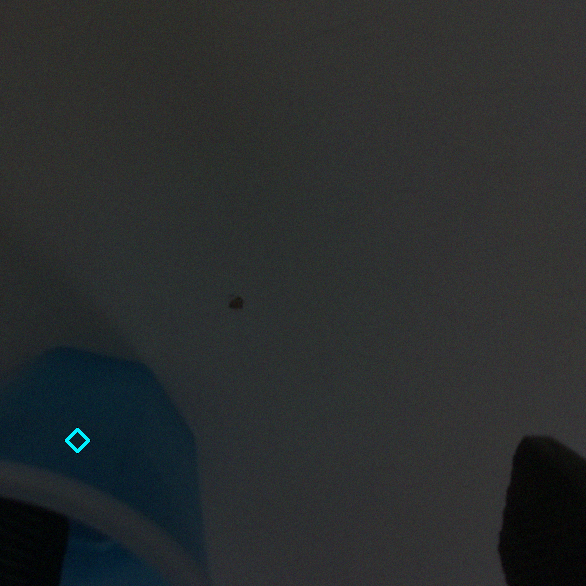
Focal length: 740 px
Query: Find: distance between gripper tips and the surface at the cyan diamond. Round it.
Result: around 2 inches
